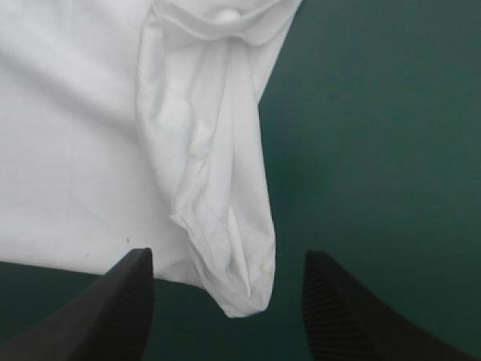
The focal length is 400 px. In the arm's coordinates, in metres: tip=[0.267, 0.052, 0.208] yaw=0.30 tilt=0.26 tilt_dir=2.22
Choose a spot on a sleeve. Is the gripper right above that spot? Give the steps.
Sleeve: pixel (209, 51)
Where the gripper would land: (243, 203)
Gap right in the picture: about -0.023 m
Gap up in the picture: about 0.091 m
Picture right, in the arm's axes = (cos(yaw), sin(yaw)) = (cos(0.30), sin(0.30)) = (0.955, 0.296)
Picture up, in the arm's axes = (-sin(yaw), cos(yaw)) = (-0.296, 0.955)
Move = gap right * picture right + gap up * picture up = -0.023 * (0.955, 0.296) + 0.091 * (-0.296, 0.955) = (-0.049, 0.080) m
Goal = tip + move = (0.267, 0.052) + (-0.049, 0.080) = (0.218, 0.132) m
Distance to move = sqrt((-0.049)^2 + 0.080^2) = 0.094 m
Lined up (within 0.02 m)? 0.094 >= 0.02, so no
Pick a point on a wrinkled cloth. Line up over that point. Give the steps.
Wrinkled cloth: pixel (115, 128)
Where the gripper would land: (243, 203)
Gap right in the picture: about -0.082 m
Gap up in the picture: about 0.044 m
Picture right, in the arm's axes = (cos(yaw), sin(yaw)) = (cos(0.30), sin(0.30)) = (0.955, 0.296)
Picture up, in the arm's axes = (-sin(yaw), cos(yaw)) = (-0.296, 0.955)
Move = gap right * picture right + gap up * picture up = -0.082 * (0.955, 0.296) + 0.044 * (-0.296, 0.955) = (-0.091, 0.018) m
Goal = tip + move = (0.267, 0.052) + (-0.091, 0.018) = (0.176, 0.070) m
Distance to move = sqrt((-0.091)^2 + 0.018^2) = 0.093 m
Lined up already (within 0.02 m)? 0.093 >= 0.02, so no
